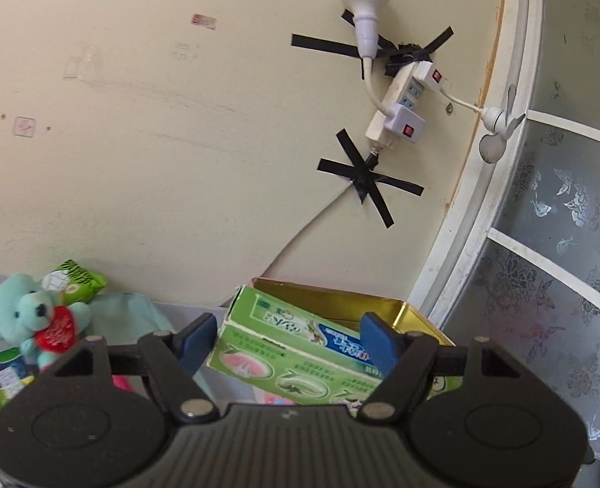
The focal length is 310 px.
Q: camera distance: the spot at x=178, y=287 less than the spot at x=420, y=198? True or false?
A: True
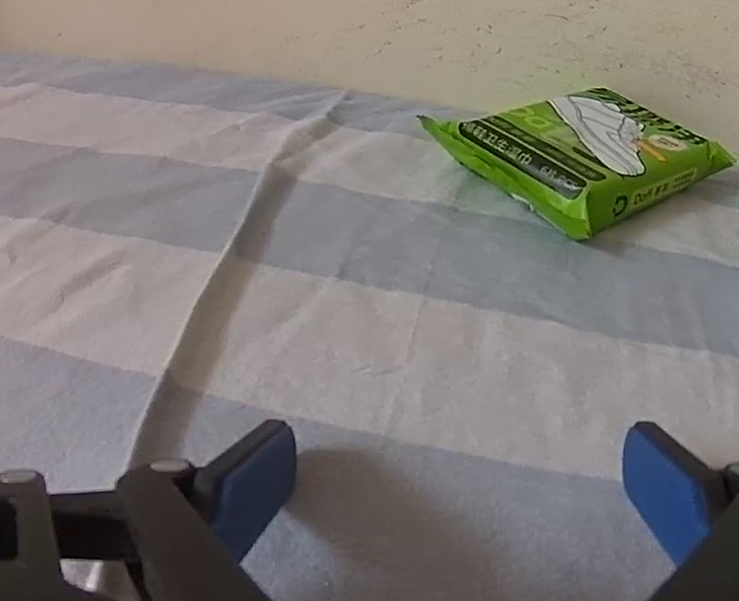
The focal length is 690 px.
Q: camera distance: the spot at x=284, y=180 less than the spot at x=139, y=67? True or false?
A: True
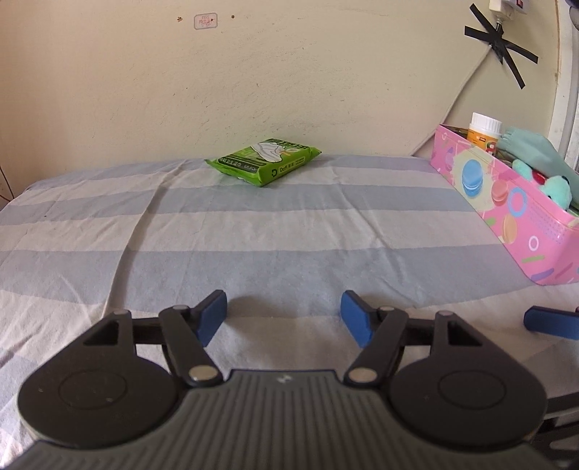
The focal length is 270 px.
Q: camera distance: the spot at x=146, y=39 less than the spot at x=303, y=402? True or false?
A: False
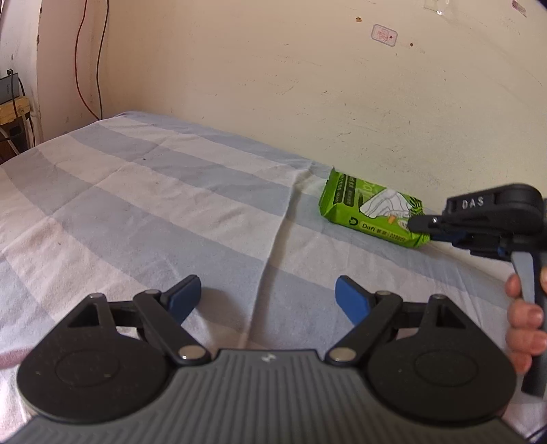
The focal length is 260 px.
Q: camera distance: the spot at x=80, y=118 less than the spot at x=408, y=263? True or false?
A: False
